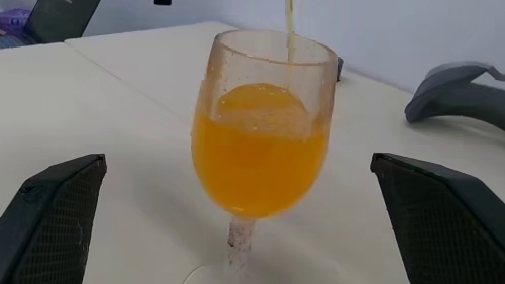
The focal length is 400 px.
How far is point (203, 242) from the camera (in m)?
0.301
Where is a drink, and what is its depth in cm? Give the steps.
Pixel: (261, 148)
Edges: (199, 107), (308, 188)
Apparent size = sqrt((308 - 199)**2 + (188 - 107)**2) = 136 px
True size ~ 6.5 cm
Distance = focal length * true size / apparent size = 400 * 6.5 / 136 = 19.1 cm
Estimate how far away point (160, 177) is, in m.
0.367
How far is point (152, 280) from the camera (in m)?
0.265
